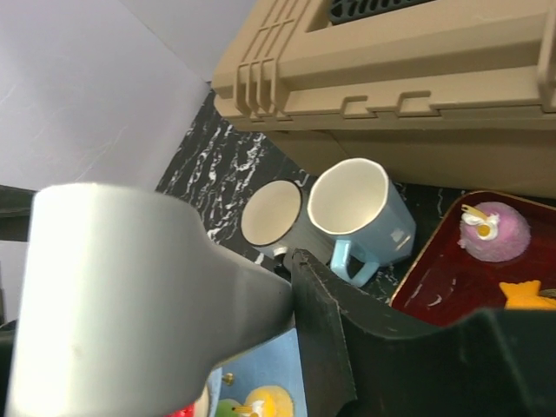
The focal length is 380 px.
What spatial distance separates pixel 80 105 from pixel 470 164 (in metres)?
0.710

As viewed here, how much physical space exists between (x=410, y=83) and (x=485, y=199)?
17.9cm

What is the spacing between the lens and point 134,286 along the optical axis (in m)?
0.054

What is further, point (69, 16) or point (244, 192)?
point (69, 16)

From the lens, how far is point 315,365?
3.72 inches

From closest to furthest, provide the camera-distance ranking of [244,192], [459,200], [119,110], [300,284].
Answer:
[300,284]
[459,200]
[244,192]
[119,110]

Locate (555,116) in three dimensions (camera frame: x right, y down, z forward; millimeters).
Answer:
(159, -53, 229)

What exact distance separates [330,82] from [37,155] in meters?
0.628

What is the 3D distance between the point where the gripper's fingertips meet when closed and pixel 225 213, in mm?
495

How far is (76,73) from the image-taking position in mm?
722

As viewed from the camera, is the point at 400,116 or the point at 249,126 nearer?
the point at 400,116

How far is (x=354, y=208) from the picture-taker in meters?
0.355

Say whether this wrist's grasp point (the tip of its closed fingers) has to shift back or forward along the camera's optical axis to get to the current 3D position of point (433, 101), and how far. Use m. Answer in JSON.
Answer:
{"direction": "forward", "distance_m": 0.115}

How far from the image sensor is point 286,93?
35.4cm

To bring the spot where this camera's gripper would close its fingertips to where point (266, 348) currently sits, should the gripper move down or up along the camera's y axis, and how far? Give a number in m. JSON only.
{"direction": "down", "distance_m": 0.153}

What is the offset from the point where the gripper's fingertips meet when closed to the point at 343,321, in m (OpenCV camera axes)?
(0.033, 0.004, -0.071)

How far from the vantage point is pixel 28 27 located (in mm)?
653

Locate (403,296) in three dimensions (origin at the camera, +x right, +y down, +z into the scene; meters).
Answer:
(0.124, 0.088, 0.386)

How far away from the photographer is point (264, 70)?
13.97 inches

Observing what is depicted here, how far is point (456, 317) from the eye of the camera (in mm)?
359

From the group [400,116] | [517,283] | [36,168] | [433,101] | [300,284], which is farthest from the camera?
[36,168]

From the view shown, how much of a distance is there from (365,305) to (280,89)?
292 mm

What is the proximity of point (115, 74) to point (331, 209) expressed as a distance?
639mm

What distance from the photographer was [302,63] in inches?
12.76

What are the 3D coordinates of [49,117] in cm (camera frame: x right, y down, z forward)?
(-44.5, -17.7, 69.7)

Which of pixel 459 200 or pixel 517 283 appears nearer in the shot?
pixel 517 283
